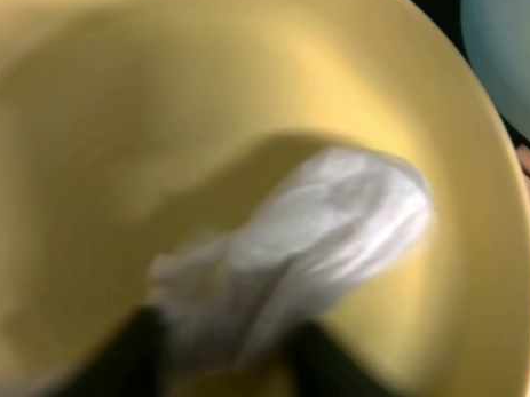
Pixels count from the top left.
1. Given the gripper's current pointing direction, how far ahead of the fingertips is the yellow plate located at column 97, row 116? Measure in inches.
1.7 in
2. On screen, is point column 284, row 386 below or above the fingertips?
Below
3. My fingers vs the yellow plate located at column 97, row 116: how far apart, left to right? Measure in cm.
Left by 3.7 cm
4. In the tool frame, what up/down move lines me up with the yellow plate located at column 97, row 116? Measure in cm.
Up by 4.2 cm
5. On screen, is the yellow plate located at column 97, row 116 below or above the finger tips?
Above
